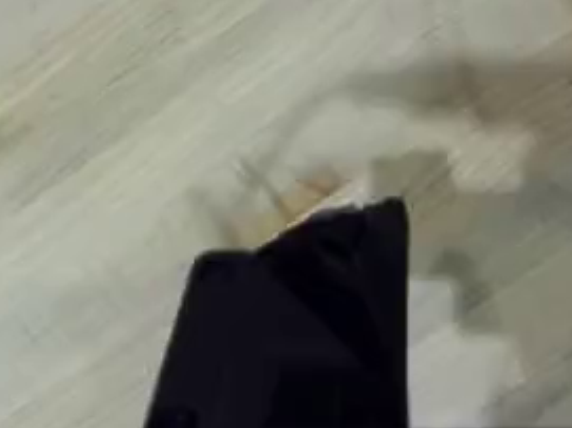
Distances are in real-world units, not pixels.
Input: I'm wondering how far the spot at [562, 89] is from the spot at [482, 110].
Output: 1.7 inches.
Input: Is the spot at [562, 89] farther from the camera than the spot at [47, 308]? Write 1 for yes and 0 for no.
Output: 0
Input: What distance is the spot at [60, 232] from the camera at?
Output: 17.7 inches.
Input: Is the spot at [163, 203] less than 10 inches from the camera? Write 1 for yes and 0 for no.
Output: 0
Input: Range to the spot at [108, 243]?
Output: 17.5 inches.
